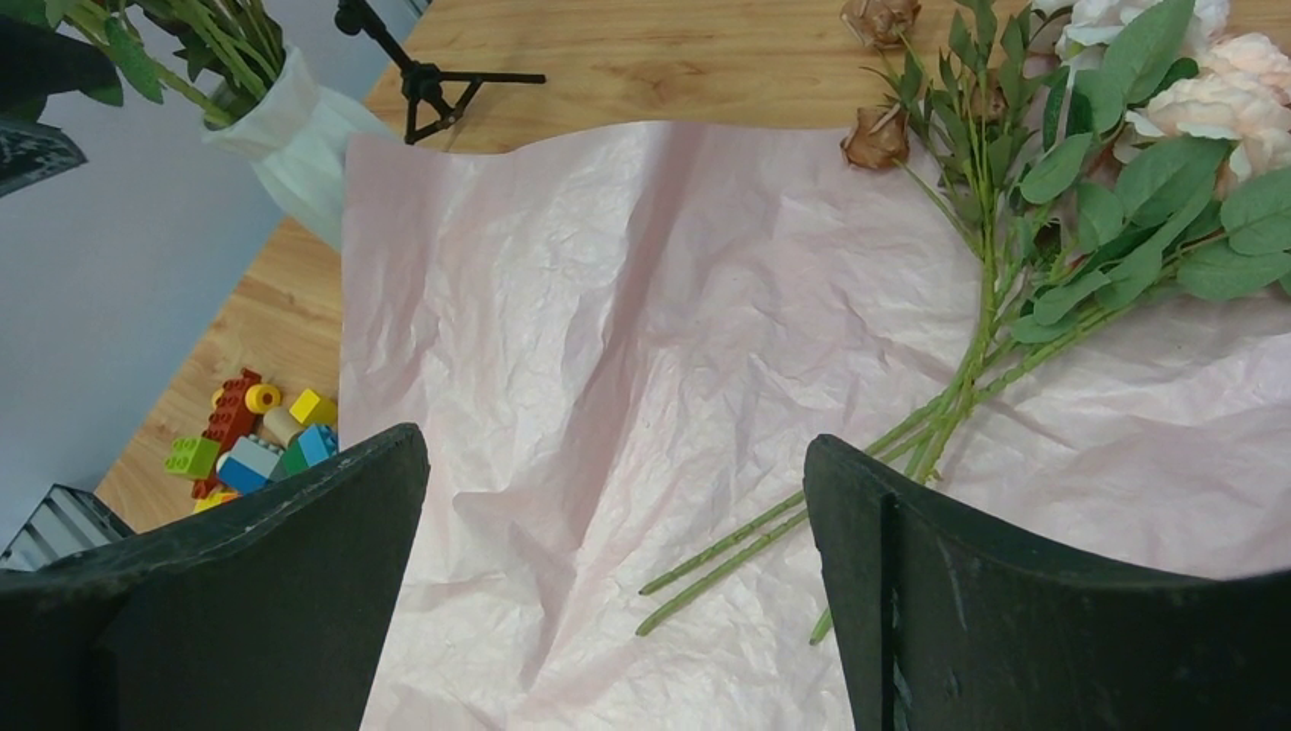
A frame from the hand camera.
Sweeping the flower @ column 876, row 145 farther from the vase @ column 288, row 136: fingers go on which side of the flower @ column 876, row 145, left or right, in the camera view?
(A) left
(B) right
(A) left
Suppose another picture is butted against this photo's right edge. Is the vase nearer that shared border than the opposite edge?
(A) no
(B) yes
(A) no
